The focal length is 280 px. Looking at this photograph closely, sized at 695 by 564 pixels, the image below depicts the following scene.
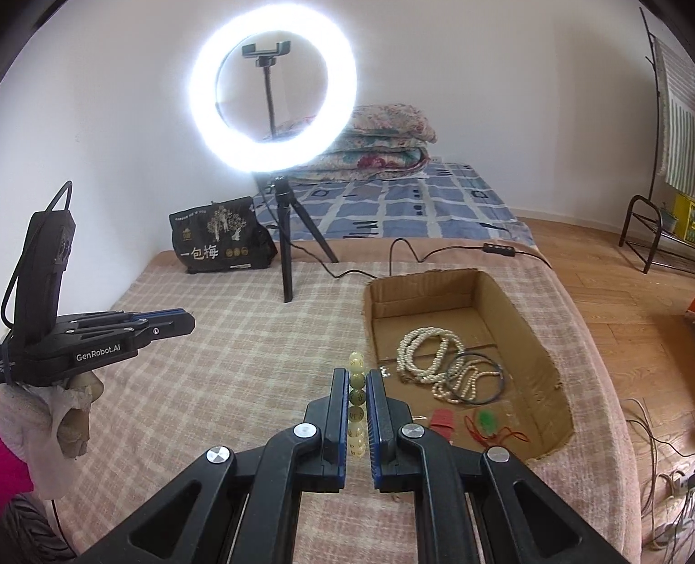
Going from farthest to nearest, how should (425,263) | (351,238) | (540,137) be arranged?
(540,137)
(351,238)
(425,263)

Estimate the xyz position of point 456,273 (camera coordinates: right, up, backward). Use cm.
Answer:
(14.6, 1.2, -35.7)

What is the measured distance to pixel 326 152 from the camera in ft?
3.53

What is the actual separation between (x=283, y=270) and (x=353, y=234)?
26.7cm

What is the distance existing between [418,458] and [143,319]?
202 mm

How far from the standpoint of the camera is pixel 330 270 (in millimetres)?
513

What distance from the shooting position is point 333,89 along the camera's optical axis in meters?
0.30

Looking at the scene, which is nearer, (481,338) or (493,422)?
(493,422)

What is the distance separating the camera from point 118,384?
1.032ft

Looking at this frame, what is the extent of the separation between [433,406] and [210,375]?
0.931 ft

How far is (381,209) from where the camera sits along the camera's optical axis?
0.81 metres

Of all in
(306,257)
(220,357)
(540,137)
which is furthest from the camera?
(540,137)

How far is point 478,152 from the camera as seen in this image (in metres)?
1.36

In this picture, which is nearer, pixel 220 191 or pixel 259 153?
pixel 259 153

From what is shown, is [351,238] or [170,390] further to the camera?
[351,238]

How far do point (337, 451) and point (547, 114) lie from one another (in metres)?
1.84

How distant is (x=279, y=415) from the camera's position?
274 mm

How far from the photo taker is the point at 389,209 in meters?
0.81

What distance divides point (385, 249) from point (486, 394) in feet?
1.17

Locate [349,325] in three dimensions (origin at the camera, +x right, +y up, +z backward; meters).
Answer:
(0.003, -0.060, -0.387)

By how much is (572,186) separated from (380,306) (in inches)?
69.13

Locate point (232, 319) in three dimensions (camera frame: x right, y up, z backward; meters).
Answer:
(-0.188, -0.059, -0.427)

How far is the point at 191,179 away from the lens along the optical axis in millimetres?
792
